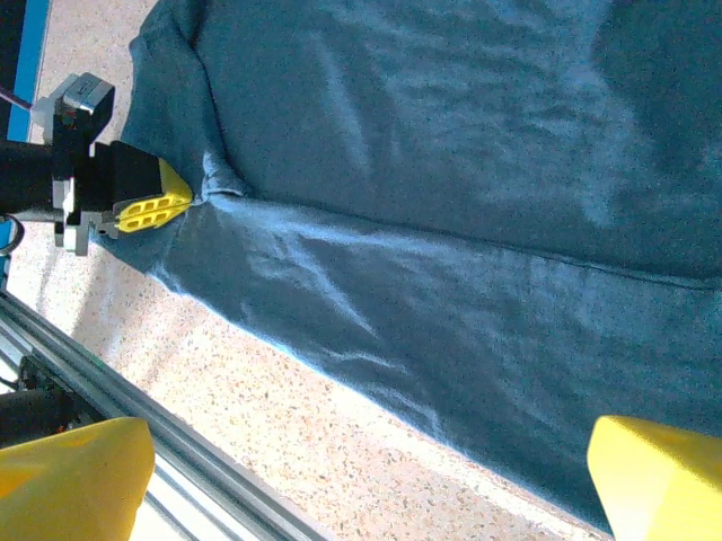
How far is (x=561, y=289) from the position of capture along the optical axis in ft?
0.739

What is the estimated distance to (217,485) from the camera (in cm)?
36.1

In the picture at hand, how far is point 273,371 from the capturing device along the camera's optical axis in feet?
1.091

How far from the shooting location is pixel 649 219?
0.206 metres

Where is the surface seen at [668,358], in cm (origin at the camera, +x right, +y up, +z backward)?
(14.1, -3.9, -20.1)

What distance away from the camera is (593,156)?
0.722ft

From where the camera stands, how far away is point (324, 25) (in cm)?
31.9

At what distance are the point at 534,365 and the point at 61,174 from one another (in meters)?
0.327

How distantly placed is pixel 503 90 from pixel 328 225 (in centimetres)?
13.7

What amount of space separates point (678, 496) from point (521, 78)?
228 mm

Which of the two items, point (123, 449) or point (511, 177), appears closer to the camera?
point (123, 449)

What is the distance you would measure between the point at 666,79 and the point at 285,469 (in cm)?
32.8

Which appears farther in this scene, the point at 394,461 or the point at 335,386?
the point at 335,386

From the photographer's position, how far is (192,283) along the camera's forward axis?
14.94 inches

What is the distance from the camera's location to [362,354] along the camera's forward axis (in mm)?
288

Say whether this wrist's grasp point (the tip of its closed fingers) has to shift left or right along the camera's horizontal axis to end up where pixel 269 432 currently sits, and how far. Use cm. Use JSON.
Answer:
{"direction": "left", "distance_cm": 7.2}

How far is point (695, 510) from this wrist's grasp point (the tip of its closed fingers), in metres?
0.056

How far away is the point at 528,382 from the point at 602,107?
0.145 m

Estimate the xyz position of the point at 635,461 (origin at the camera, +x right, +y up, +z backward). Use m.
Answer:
(0.049, -0.033, -0.078)

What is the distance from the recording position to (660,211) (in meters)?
0.204

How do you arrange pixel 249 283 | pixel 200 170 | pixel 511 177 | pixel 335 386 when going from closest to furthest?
pixel 511 177 → pixel 335 386 → pixel 249 283 → pixel 200 170

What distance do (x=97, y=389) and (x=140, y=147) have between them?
0.256 m

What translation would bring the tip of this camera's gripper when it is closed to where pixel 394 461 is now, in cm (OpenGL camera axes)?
(1.8, -8.3, -18.3)

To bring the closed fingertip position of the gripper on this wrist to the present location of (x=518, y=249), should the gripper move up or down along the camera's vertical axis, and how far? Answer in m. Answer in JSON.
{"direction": "up", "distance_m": 0.048}

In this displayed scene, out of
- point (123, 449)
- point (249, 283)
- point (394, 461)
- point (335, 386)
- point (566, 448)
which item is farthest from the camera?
point (249, 283)

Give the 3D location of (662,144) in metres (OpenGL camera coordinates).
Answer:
(0.141, 0.061, -0.205)

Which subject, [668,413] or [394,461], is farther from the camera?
[394,461]
